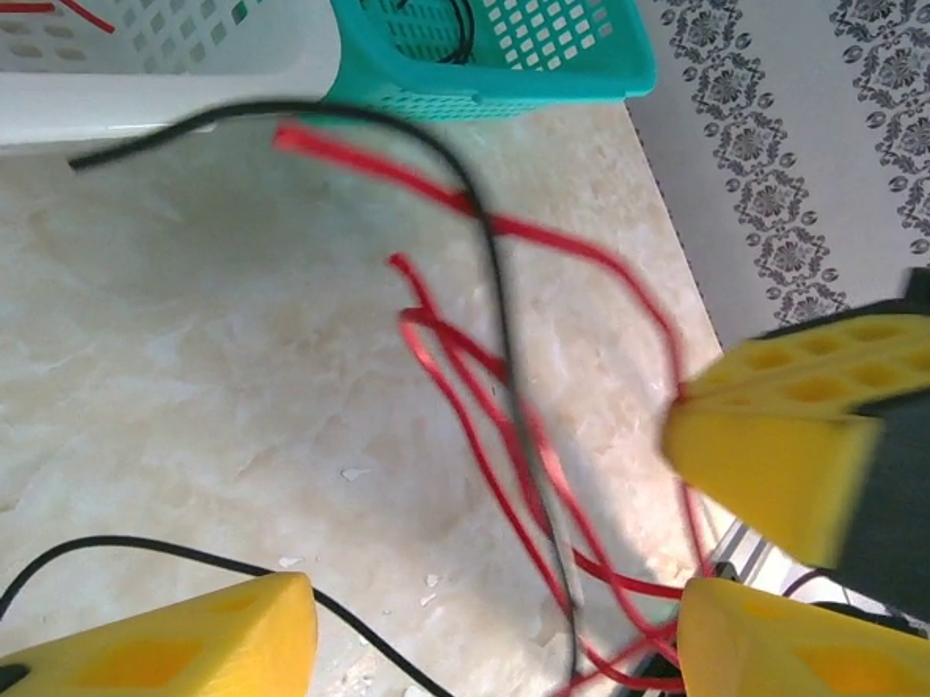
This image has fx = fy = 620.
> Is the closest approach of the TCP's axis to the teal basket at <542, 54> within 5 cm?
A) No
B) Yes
A) No
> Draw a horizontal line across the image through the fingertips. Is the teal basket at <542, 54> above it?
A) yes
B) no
A) yes
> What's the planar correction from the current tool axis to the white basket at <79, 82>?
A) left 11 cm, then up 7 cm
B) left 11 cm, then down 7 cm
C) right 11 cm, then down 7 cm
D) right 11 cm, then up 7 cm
A) left 11 cm, then up 7 cm
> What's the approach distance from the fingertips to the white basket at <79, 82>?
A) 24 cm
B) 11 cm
B) 11 cm
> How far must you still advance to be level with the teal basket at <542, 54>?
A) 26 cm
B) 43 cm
B) 43 cm
